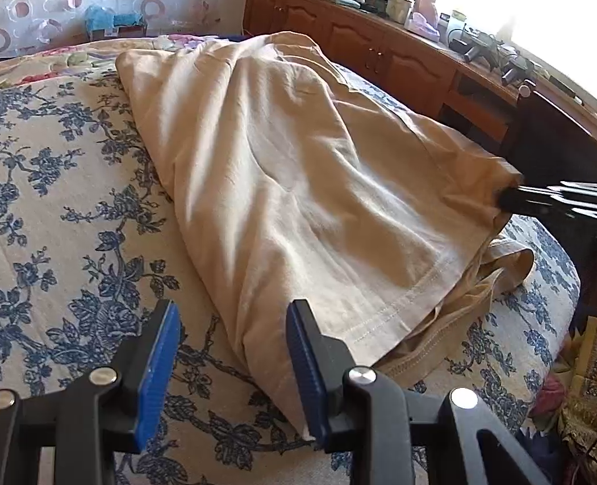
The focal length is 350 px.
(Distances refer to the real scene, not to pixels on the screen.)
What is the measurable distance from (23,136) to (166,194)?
143mm

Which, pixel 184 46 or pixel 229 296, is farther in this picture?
pixel 184 46

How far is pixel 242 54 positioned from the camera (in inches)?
11.82

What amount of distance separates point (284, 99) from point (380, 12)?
1.722 metres

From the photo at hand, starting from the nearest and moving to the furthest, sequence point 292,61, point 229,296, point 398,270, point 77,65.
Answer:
point 229,296, point 398,270, point 292,61, point 77,65

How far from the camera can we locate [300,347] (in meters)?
0.098

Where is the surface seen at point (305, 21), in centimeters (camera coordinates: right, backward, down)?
(8.6, -161.1, -117.0)

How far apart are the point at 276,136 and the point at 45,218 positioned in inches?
6.33

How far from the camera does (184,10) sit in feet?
5.480

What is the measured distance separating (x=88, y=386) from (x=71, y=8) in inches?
82.10

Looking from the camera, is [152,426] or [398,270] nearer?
[152,426]

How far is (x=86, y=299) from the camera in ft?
0.463

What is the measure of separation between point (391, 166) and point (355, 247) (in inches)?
3.98

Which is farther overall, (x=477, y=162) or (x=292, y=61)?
(x=292, y=61)

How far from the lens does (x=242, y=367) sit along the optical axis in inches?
5.70

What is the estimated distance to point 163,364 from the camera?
0.086 metres

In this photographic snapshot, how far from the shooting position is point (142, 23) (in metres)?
1.496

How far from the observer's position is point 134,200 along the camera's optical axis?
0.629 feet

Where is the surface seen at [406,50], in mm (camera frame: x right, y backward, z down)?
(490, -1264, -784)

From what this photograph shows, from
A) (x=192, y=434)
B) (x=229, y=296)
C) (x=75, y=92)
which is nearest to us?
(x=192, y=434)

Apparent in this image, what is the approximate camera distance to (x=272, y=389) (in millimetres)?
123

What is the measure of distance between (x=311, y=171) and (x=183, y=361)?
135 mm

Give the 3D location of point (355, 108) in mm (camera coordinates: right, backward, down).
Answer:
(51, -278, -111)
